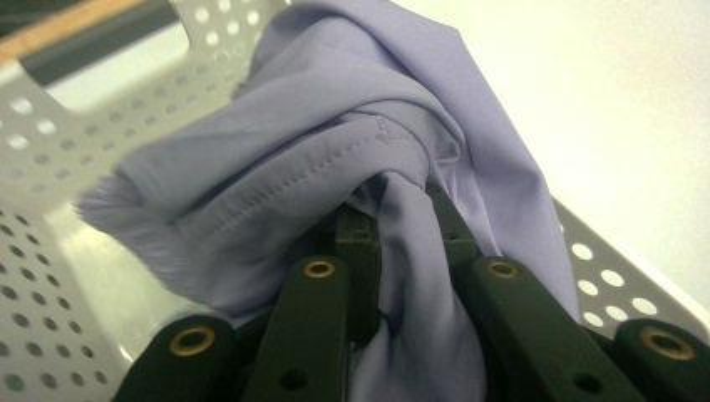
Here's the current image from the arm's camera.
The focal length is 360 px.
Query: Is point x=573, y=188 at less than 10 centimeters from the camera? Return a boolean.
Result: False
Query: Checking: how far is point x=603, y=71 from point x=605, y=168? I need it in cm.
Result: 9.5 centimeters.
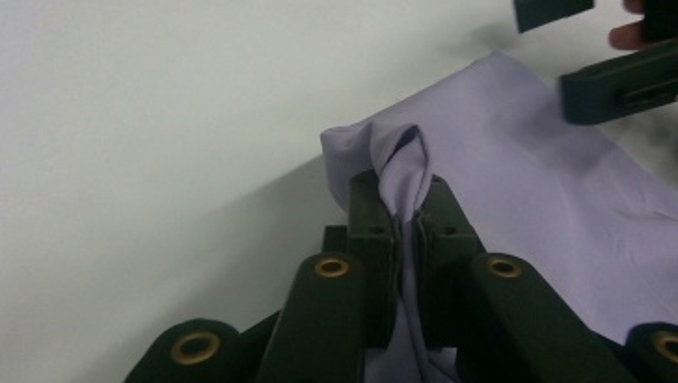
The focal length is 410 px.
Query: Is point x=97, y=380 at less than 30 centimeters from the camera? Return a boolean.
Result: True
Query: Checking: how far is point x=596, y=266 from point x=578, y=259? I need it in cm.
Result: 0.9 centimeters.
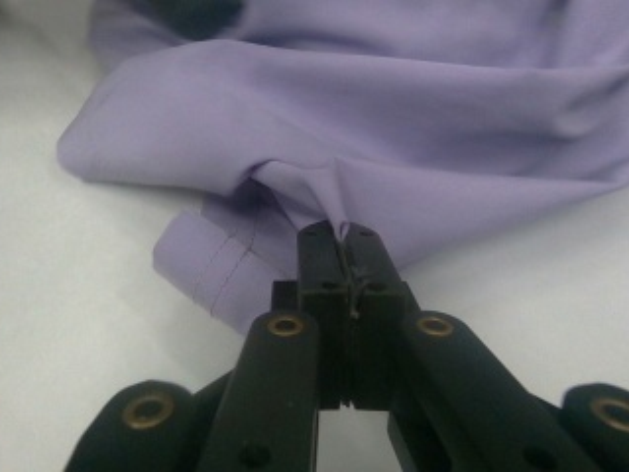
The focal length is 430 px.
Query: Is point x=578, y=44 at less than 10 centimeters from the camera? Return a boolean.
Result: False
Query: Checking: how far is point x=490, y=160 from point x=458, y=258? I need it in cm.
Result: 3.8 centimeters.
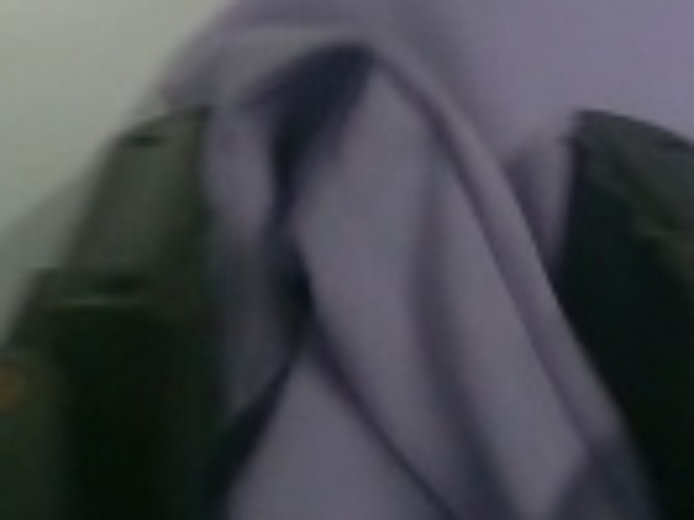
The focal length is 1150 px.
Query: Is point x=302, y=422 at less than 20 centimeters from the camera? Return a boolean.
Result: True
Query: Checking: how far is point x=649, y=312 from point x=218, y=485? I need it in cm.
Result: 3.3 centimeters.
